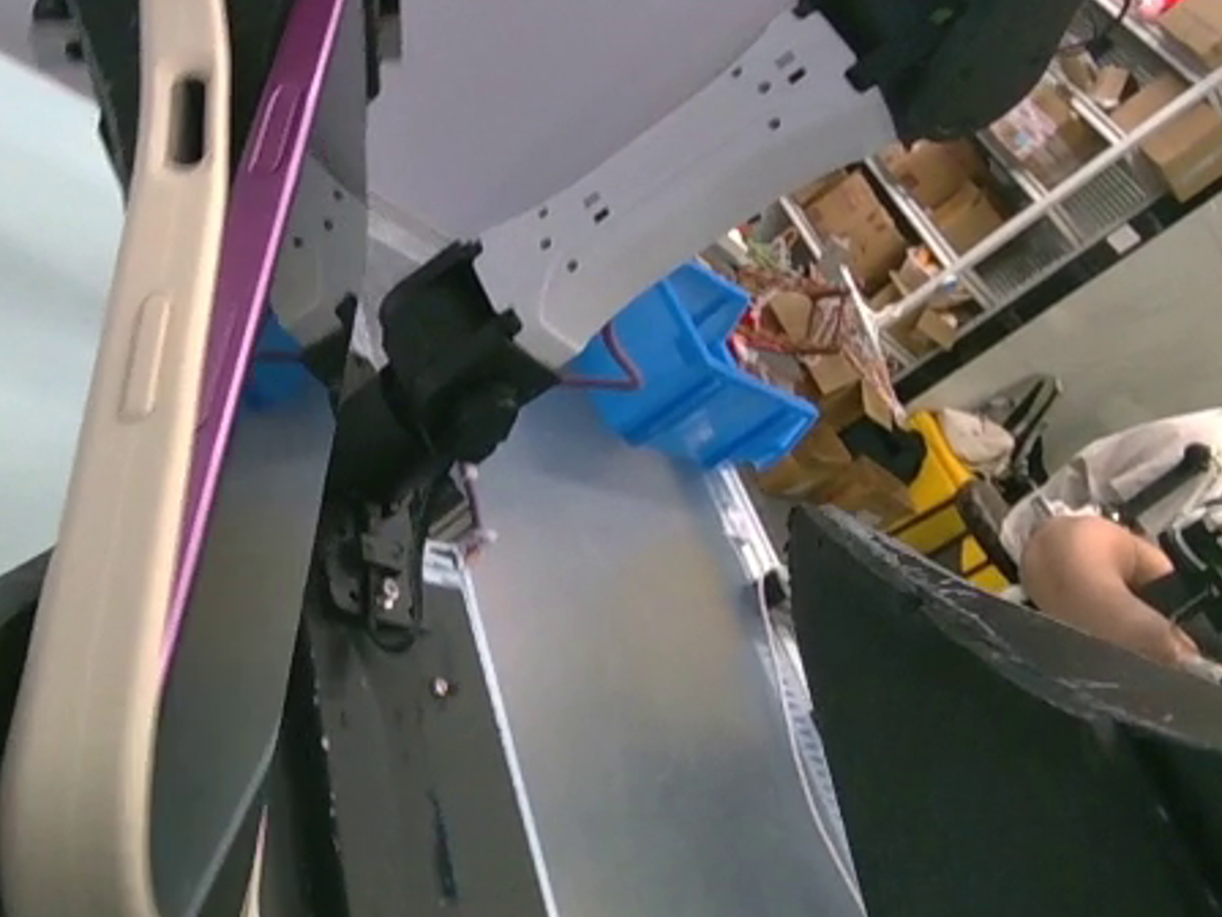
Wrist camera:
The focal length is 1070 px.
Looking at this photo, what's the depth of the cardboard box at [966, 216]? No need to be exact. 164 inches.
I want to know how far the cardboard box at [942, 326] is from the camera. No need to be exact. 166 inches.
